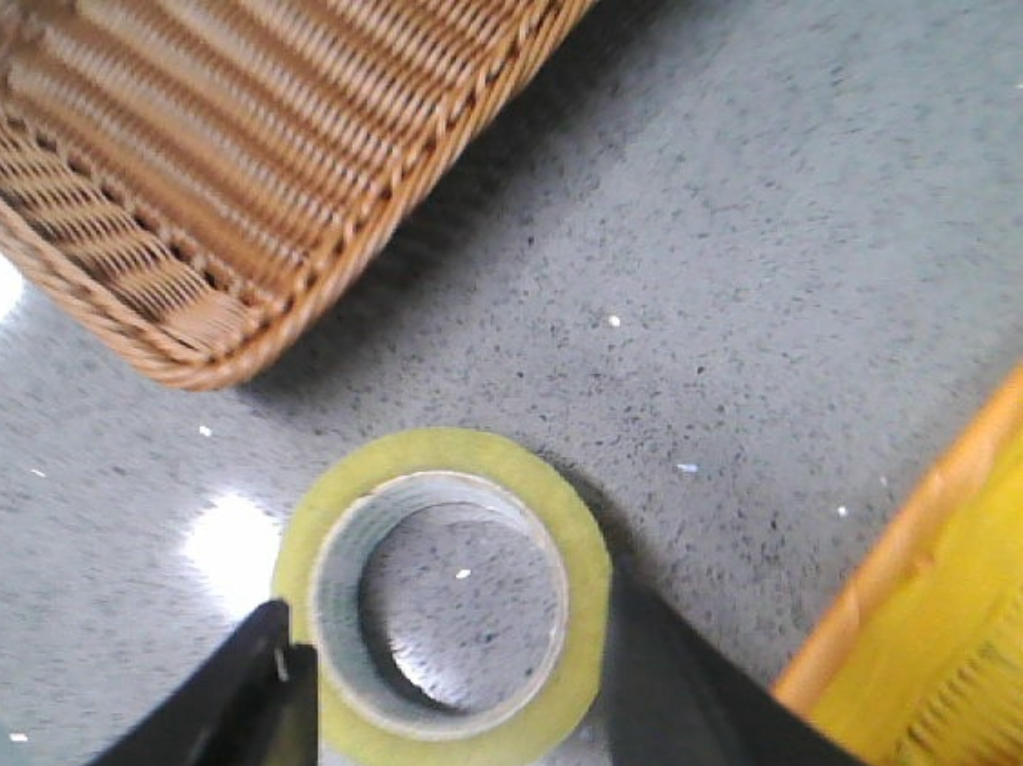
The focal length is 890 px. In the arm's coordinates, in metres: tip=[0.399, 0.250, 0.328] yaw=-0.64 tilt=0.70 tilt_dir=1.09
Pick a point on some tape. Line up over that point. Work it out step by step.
Tape: pixel (402, 472)
Where the gripper would land: (529, 693)
Gap right in the image ≈ -0.037 m
Gap up in the image ≈ 0.068 m
Image right, in the arm's axes = (cos(yaw), sin(yaw)) = (cos(-0.64), sin(-0.64)) = (0.802, -0.597)
Image up, in the arm's axes = (-sin(yaw), cos(yaw)) = (0.597, 0.802)
Move = gap right × image right + gap up × image up = -0.037 × (0.802, -0.597) + 0.068 × (0.597, 0.802) = (0.011, 0.077) m
New position = tip + move = (0.399, 0.250) + (0.011, 0.077) = (0.410, 0.327) m
Distance to move = √(0.011² + 0.077²) = 0.078 m
Already lined up (within 0.02 m)? 0.078 ≥ 0.02, so no
